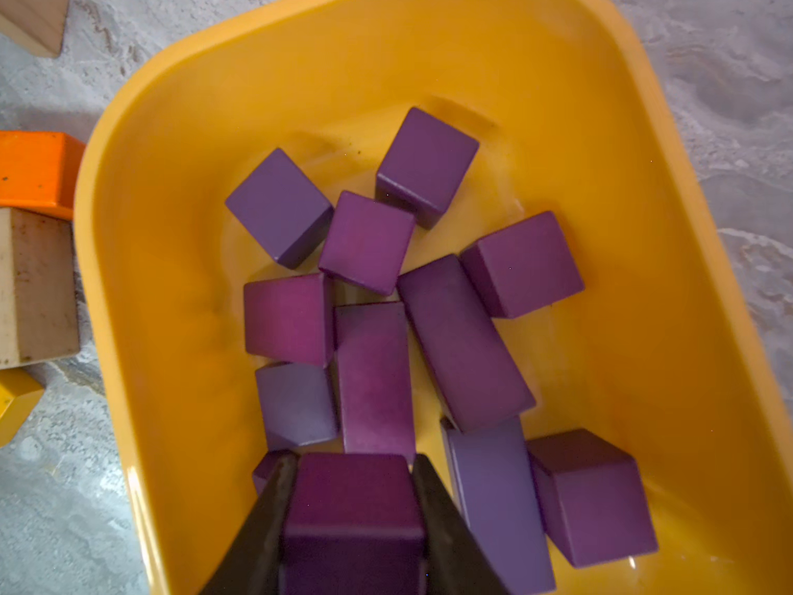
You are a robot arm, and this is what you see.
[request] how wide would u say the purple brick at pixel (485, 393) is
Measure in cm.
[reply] Maybe 2.9 cm.
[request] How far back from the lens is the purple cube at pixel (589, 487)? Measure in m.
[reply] Somewhere near 0.118 m.
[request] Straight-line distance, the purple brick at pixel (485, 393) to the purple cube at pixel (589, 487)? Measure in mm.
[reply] Roughly 42 mm.
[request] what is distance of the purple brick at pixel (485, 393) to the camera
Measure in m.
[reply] 0.129 m or so.
